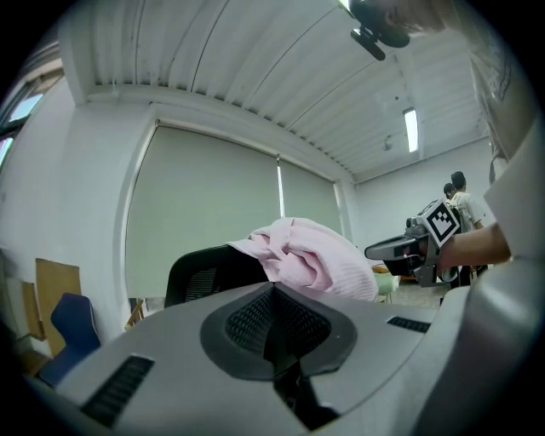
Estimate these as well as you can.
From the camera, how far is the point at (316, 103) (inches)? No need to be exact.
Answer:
54 in
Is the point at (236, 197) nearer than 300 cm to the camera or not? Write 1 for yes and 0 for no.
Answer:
1
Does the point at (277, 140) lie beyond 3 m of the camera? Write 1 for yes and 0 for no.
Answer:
0
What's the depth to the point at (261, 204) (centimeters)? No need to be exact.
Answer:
168 cm
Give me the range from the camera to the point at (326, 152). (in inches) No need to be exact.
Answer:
96 in
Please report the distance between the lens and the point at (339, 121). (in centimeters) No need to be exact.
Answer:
165 cm
